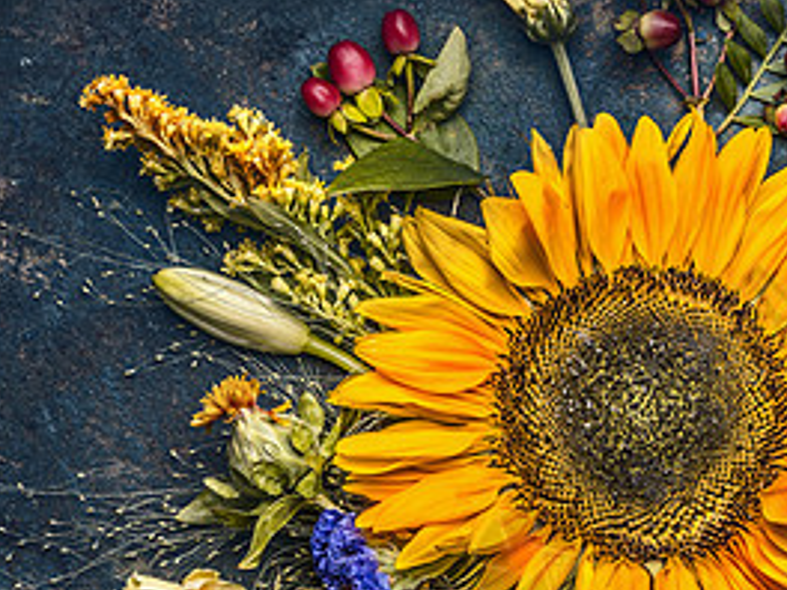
Q1. How far off is the sunflower dark center at (642, 412) from whoever took this picture? No need to be exact.
A1. Its depth is about 0.44 metres.

Q2. How far off is the green leaf at (403, 171) from whoever took this picture? No need to be exact.
A2. I'd say 0.46 metres.

Q3. Tell me the distance from the viewpoint to point (126, 46). No need to be exact.
A3. Depth: 0.47 metres.

Q4. I want to know how far the flower bud at (231, 311) is from the green leaf at (403, 171). No need to be exact.
A4. Approximately 0.06 metres.

Q5. Less than 1 metre from the camera: is that where the large sunflower at (639, 391) is? Answer yes or no.
A5. Yes

Q6. From this vantage point, how far off is the flower bud at (231, 311)? No need to be exact.
A6. It's 0.46 metres away.

Q7. Measure the straight-line distance from the sunflower dark center at (642, 412) to point (266, 159). No need to be exact.
A7. Straight line: 0.12 metres.

